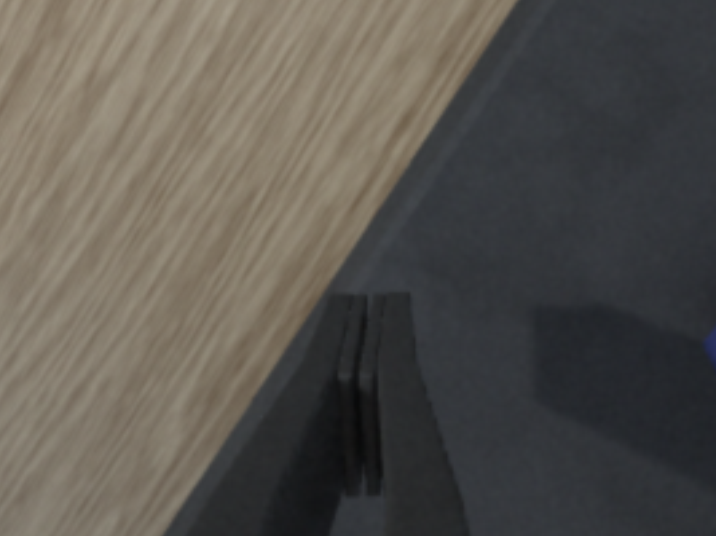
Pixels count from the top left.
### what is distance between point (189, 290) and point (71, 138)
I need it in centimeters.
19.1 cm.

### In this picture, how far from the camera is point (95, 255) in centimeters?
101.6 cm.

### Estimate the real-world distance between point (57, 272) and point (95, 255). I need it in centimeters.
4.3 cm.

